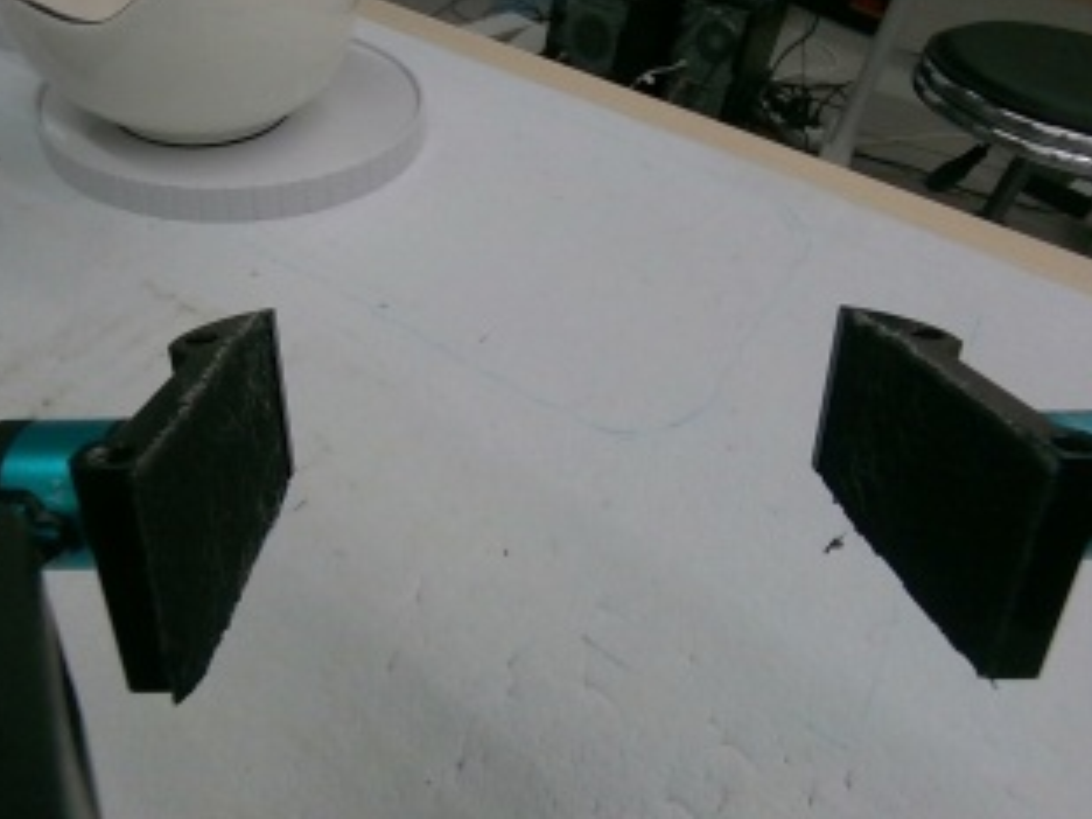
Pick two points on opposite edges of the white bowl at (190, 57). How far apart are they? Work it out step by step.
True size ≈ 11.1 cm
Edges: (29, 61), (341, 61)
Size in the image = 341 - 29 = 312 px
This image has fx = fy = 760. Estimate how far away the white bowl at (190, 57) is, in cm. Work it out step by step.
Distance = focal length * true size / size in the image = 760 * 11.1 / 312 = 27.0 cm
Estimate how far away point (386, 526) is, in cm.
20.6
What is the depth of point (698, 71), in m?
1.584
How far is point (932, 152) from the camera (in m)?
1.792
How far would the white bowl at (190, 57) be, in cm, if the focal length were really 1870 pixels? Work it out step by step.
Distance = focal length * true size / size in the image = 1870 * 11.1 / 312 = 66.5 cm
